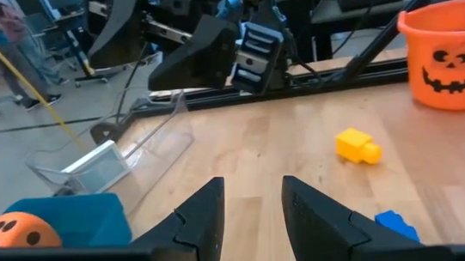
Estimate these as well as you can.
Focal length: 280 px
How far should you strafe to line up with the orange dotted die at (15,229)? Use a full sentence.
The left-right offset of the orange dotted die at (15,229) with respect to the end effector is 0.258 metres left.

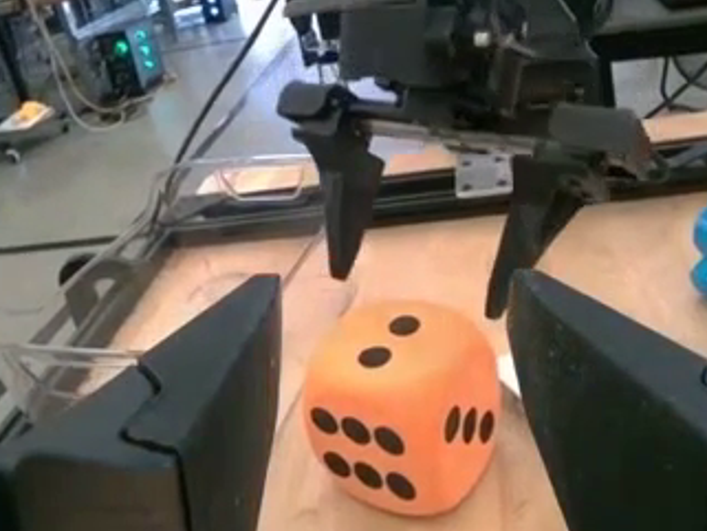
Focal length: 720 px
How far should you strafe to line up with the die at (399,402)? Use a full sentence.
The left-right offset of the die at (399,402) with respect to the end effector is 0.024 metres right.

